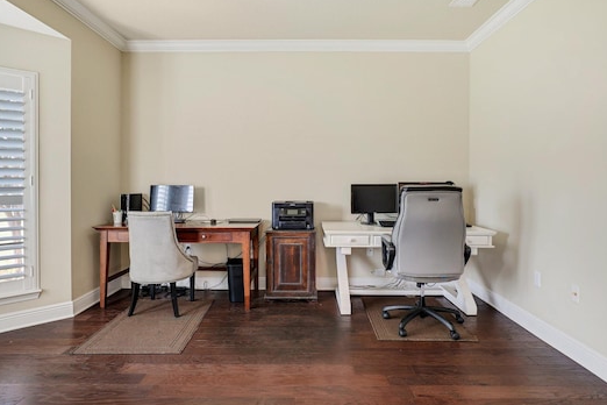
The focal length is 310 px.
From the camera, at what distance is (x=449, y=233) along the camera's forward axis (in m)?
2.42

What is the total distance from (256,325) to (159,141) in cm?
227

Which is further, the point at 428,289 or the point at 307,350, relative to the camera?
the point at 428,289

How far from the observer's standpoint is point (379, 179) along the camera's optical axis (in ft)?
11.5

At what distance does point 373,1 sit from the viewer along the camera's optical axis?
2617 mm

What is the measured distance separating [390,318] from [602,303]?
1441 mm

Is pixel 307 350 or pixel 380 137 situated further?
pixel 380 137

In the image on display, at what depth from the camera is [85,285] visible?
9.87ft

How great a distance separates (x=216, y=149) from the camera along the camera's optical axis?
3.51 metres

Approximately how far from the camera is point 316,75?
346 centimetres

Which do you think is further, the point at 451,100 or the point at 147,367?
the point at 451,100

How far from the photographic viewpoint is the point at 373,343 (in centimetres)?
236

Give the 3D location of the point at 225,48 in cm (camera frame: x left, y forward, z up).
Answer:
(86, 341, 170)

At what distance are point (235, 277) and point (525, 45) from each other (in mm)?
3305

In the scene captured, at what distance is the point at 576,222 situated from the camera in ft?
6.80

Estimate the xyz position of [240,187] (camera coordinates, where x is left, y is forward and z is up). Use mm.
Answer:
(714, 3526, 168)

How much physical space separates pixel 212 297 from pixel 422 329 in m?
2.11

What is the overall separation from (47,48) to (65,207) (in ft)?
4.50

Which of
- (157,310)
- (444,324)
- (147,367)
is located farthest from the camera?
(157,310)

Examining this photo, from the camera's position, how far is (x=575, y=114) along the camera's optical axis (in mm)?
2070

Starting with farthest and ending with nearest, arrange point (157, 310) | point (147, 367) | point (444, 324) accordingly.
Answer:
point (157, 310)
point (444, 324)
point (147, 367)

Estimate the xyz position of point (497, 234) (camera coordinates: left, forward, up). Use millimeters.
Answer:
(-1816, 2925, -296)

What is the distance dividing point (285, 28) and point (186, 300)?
296cm
